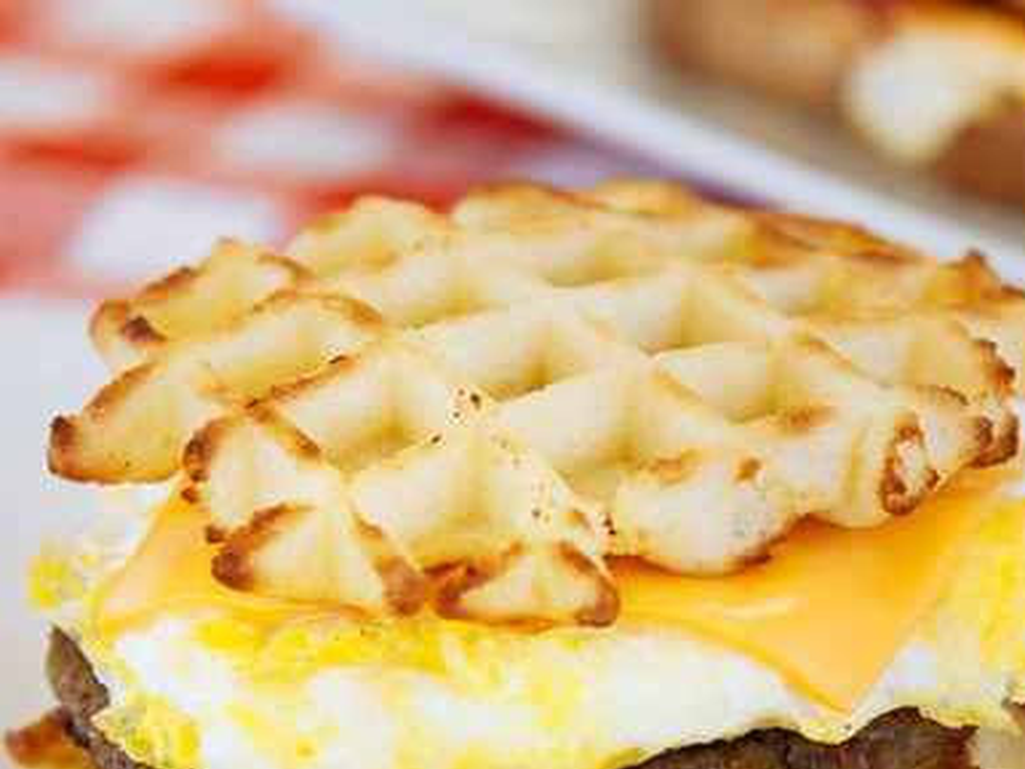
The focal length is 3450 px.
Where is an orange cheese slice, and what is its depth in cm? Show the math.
Position in the image: (743, 612)
Edge pixels: (110, 588), (943, 588)
Size in the image = 943 - 110 = 833 px
True size ≈ 8.0 cm
Distance from the camera = focal length * true size / size in the image = 3450 * 8.0 / 833 = 33.1 cm
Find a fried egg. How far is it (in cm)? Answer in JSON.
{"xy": [583, 690], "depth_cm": 31.9}
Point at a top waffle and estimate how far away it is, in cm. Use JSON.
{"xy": [556, 391], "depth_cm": 34.1}
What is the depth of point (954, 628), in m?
0.34
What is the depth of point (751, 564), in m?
0.33
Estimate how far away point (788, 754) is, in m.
0.33
